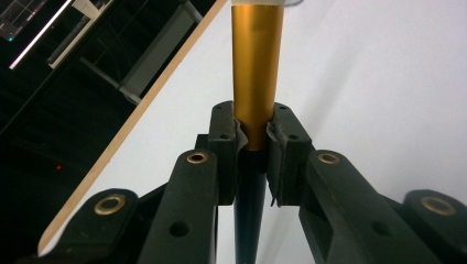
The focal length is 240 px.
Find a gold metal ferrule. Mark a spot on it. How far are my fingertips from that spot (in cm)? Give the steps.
Where the fingertips would meet: pixel (254, 136), depth ≈ 11.2 cm
Gold metal ferrule: pixel (257, 19), depth ≈ 7.7 cm
Forward = object depth − fingertip depth = 7.7 − 11.2 = -3.5 cm
Right of the fingertips ≈ -0.2 cm
Down from the fingertips ≈ -3.8 cm
Total distance = √(forward² + right² + down²) = √((-3.5)² + (-0.2)² + (-3.8)²) = 5.2 cm
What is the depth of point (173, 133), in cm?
30.1
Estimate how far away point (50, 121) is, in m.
1.385
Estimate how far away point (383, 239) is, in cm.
4.7
